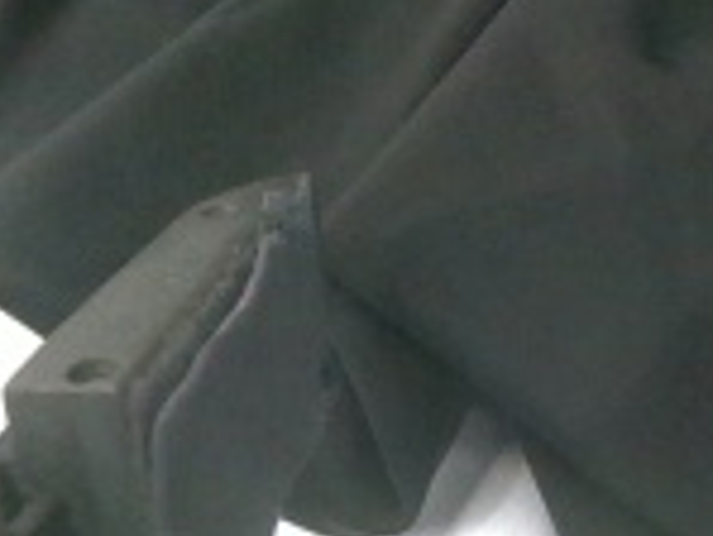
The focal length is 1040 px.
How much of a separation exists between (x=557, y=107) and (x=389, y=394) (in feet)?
0.164

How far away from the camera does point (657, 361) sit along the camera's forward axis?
0.434 ft

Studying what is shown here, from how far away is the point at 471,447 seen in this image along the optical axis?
5.41 inches

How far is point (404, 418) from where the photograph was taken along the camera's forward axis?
0.430 ft

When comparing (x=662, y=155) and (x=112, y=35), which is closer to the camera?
(x=662, y=155)

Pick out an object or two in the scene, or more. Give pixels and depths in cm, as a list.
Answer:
- rumpled hem (610,318): 13.6 cm

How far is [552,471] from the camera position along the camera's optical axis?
0.421ft

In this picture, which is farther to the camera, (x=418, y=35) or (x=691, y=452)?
(x=418, y=35)

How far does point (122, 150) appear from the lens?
162mm

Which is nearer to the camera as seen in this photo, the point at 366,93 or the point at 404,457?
the point at 404,457

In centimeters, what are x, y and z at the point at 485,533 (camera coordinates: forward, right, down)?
(13.8, 1.7, 3.4)

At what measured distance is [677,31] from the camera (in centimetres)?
16.3

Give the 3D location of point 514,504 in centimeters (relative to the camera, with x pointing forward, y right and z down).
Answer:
(13.3, 2.0, 3.0)

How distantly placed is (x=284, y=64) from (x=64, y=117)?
34mm

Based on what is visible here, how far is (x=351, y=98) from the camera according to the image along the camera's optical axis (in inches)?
6.70

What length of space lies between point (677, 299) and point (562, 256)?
1.7cm

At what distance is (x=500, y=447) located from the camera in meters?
0.137

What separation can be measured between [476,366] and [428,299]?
0.011m
